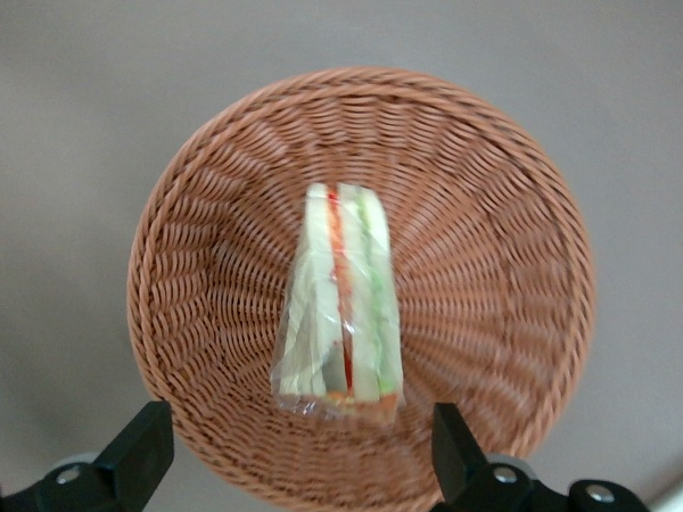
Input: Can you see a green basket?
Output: no
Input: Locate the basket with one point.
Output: <198, 193>
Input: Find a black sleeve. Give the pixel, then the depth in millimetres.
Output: The camera can't see the black sleeve from here.
